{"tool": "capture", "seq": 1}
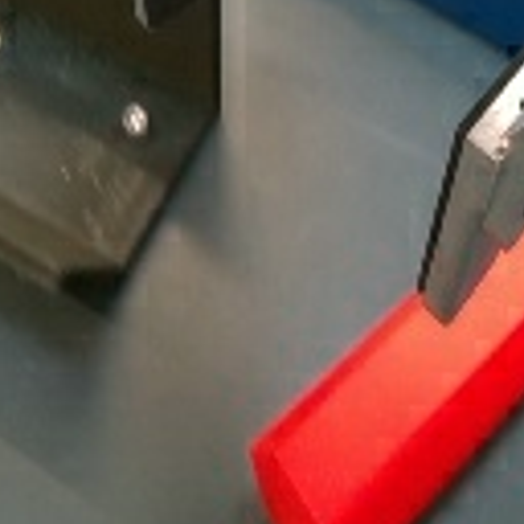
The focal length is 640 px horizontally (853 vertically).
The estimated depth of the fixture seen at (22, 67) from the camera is 27.2 cm.
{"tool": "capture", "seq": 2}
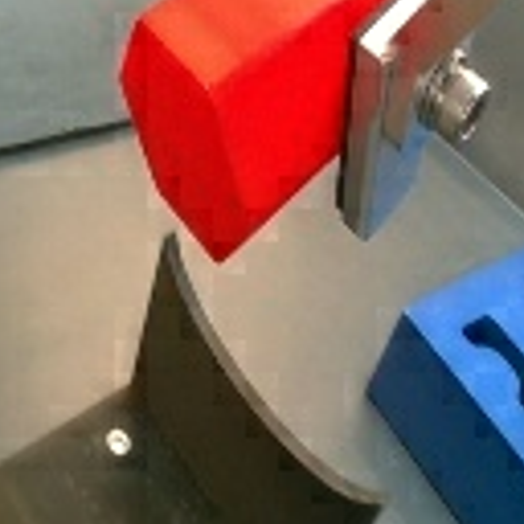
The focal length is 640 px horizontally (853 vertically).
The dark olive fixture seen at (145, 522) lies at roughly 26.6 cm from the camera.
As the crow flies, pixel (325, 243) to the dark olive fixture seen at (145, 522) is 22.4 cm.
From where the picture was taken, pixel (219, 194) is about 11.6 cm away.
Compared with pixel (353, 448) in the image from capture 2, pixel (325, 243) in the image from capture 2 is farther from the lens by 10.8 cm.
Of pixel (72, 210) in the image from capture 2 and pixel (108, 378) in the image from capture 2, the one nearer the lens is pixel (108, 378) in the image from capture 2.
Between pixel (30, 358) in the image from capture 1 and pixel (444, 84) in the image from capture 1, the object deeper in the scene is pixel (444, 84) in the image from capture 1.
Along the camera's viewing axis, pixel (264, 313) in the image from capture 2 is 38.2 cm out.
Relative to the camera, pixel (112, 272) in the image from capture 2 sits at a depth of 35.8 cm.
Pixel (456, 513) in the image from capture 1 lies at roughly 20.3 cm from the camera.
